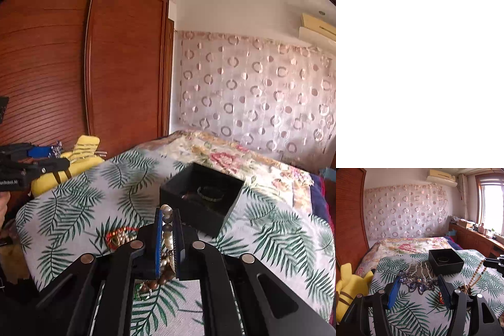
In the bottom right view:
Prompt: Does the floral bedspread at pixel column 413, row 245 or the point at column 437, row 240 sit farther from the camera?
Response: The point at column 437, row 240 is the farther one.

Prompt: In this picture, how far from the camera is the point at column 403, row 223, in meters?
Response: It's about 1.974 m away.

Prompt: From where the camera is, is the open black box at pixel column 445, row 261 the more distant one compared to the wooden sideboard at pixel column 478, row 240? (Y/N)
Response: N

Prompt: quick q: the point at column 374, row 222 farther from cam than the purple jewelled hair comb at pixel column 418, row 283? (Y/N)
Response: Y

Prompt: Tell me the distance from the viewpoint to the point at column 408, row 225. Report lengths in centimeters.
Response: 204.0 cm, roughly.

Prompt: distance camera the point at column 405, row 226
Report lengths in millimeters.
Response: Looks like 2035 mm.

